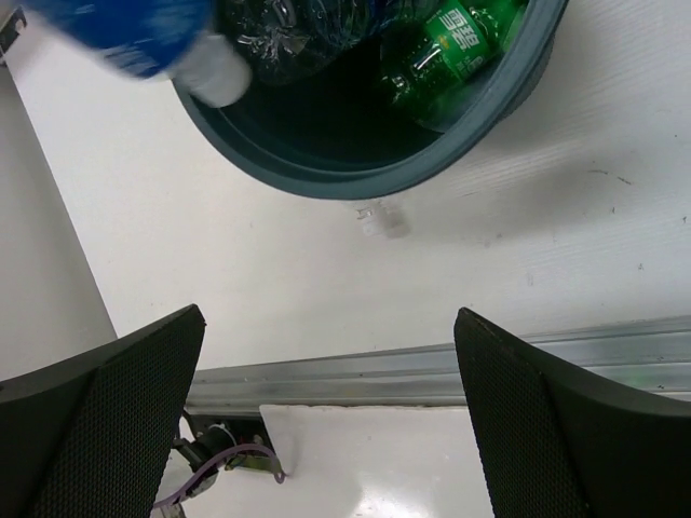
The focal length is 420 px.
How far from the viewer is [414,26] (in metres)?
0.360

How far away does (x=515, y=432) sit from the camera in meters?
0.095

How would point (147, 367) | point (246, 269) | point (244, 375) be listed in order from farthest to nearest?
point (244, 375), point (246, 269), point (147, 367)

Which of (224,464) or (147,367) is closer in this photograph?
(147,367)

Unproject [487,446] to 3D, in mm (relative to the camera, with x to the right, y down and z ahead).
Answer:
(38, 49, 114)

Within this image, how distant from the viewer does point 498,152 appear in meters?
0.401

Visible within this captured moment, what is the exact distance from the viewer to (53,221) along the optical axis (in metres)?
0.840

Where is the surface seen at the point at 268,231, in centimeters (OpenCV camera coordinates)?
(-10.5, -4.6, 57.1)

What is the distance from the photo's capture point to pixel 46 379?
0.083m

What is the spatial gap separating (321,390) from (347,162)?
431 mm

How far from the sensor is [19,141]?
32.17 inches

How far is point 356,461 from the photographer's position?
0.599m

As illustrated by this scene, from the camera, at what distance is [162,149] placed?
2.072ft

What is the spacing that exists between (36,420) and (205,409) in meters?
0.766

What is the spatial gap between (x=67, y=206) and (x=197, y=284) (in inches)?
14.11

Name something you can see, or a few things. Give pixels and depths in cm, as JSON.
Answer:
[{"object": "held bottle", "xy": [140, 32], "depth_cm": 18.3}, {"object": "green bottle", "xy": [452, 43], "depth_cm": 35.0}]

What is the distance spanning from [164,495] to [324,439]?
0.756 ft

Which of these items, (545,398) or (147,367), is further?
(147,367)
